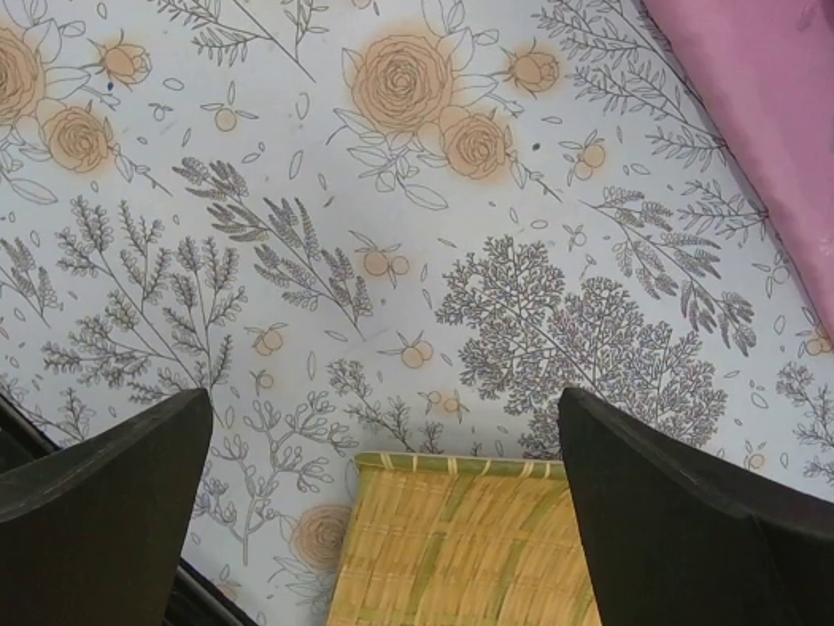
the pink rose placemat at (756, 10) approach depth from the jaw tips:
7.0 in.
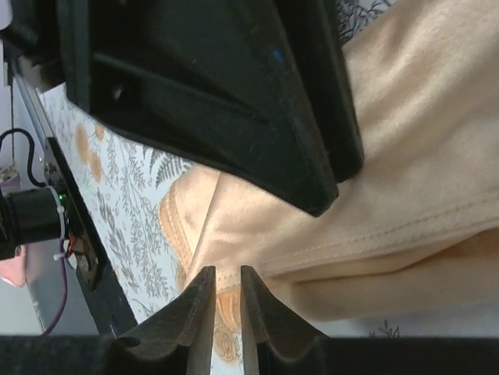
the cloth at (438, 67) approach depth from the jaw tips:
0.6 in.
